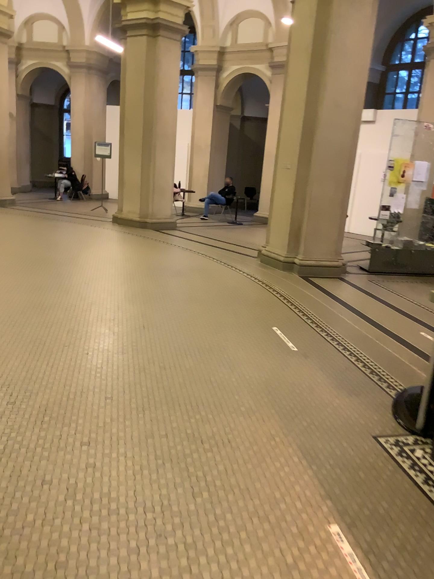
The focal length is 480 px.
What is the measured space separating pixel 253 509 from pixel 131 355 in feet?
6.05

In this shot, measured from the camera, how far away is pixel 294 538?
208 centimetres

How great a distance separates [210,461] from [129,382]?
3.33ft

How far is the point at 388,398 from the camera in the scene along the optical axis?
353 centimetres

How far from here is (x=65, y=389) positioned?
10.5 feet

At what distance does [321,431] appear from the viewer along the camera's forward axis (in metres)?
2.94

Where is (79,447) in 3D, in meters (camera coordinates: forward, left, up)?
(2.58, 0.73, -0.88)

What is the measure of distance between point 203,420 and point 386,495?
1.10 m

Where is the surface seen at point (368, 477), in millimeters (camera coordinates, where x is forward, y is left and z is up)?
(2547, -805, -1026)

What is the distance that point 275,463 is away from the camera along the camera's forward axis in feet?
8.51

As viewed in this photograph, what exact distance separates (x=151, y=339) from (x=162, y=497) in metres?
2.01

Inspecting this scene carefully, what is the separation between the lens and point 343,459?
2.69 m

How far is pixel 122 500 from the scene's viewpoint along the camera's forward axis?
2225 mm

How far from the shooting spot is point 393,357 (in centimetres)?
426

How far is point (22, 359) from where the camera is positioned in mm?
3578

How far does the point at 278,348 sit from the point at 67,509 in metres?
2.45

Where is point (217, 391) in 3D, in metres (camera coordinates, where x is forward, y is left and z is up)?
(3.35, -0.01, -0.75)
